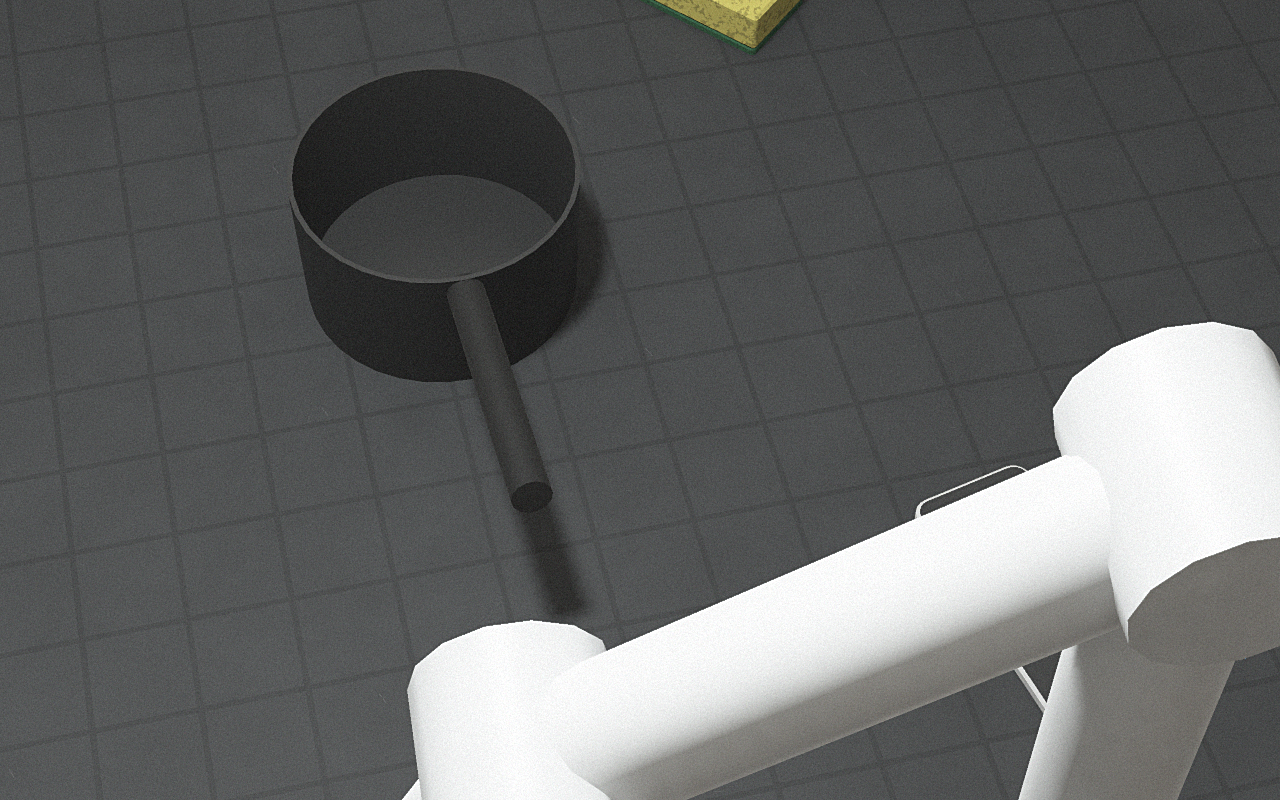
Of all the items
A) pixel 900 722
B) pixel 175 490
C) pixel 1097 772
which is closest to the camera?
pixel 1097 772

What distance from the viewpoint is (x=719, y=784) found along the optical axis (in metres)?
0.60

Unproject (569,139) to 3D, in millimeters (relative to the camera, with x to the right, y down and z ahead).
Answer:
(-41, -153, 1321)

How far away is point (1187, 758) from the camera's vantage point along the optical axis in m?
0.64

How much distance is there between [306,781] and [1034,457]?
456mm

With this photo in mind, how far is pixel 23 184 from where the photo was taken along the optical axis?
4.656ft

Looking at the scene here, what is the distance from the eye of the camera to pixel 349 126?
4.463ft

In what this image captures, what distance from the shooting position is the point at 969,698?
1212 mm

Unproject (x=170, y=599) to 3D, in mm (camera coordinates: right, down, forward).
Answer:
(-258, 110, 1239)

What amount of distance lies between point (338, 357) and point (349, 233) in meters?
0.09

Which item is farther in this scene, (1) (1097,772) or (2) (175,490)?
(2) (175,490)

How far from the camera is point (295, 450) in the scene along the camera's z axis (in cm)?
130.1

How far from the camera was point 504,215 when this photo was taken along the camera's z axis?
1.41 m

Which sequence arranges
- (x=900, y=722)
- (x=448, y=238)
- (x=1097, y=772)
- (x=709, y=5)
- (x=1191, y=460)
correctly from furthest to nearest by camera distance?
(x=709, y=5) → (x=448, y=238) → (x=900, y=722) → (x=1097, y=772) → (x=1191, y=460)

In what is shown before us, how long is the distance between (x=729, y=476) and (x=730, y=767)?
70.8 centimetres

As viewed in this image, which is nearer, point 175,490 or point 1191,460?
point 1191,460

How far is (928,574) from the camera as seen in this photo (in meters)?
0.56

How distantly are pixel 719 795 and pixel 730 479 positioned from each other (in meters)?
0.20

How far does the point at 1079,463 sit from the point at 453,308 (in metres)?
0.73

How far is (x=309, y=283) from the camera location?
4.365ft

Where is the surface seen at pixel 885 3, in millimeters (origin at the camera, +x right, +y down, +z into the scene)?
(167, -270, 1531)

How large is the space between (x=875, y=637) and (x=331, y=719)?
0.68 meters

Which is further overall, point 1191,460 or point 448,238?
point 448,238
